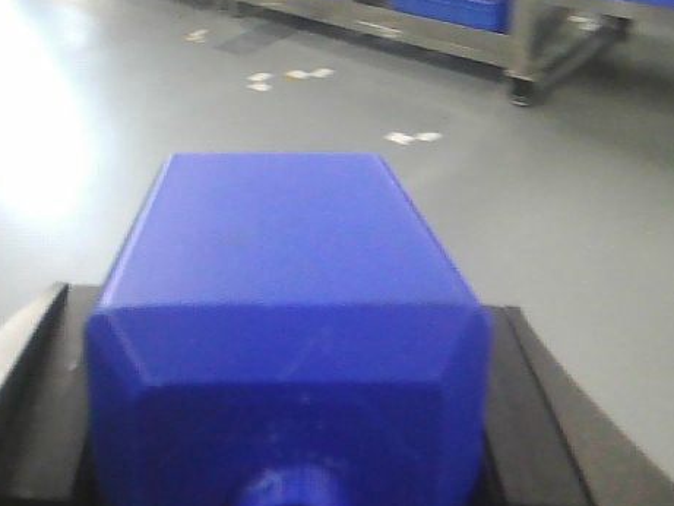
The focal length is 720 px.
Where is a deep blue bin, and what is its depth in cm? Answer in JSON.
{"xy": [288, 332], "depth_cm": 7.7}
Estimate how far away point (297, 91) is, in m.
2.447
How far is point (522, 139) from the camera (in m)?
2.044
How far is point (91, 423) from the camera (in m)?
0.082
